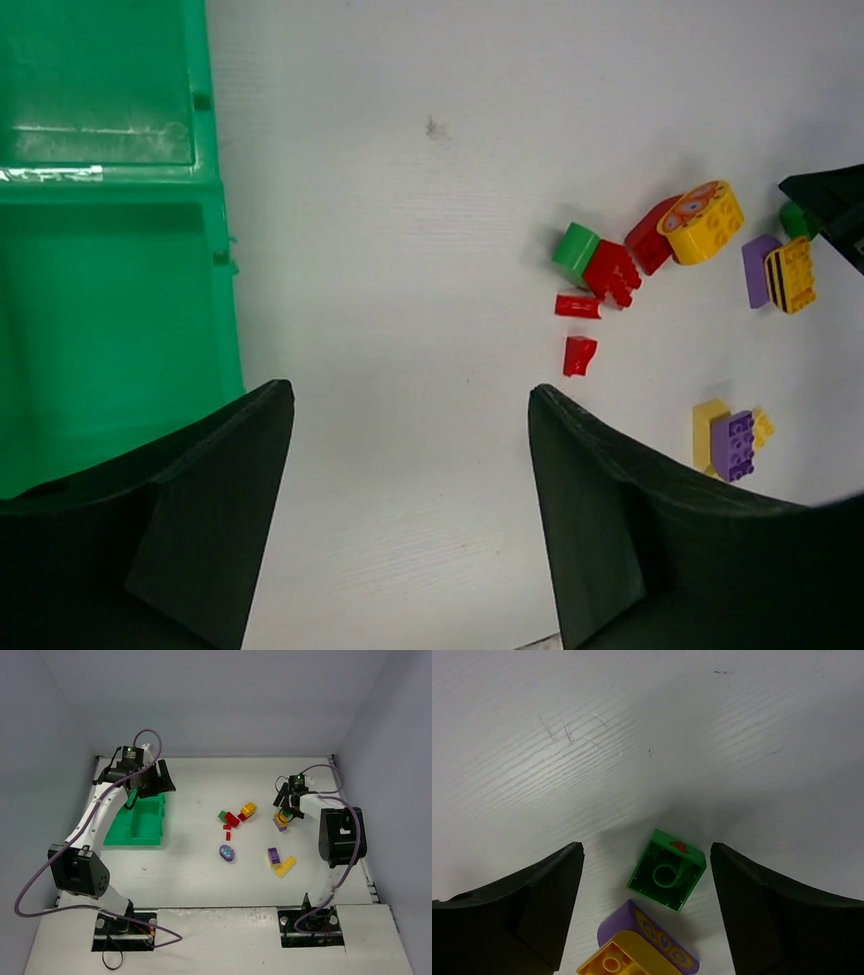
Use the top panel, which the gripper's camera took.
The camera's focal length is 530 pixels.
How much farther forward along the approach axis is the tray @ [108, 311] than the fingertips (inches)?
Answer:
4.4
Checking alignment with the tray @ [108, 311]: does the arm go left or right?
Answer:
left
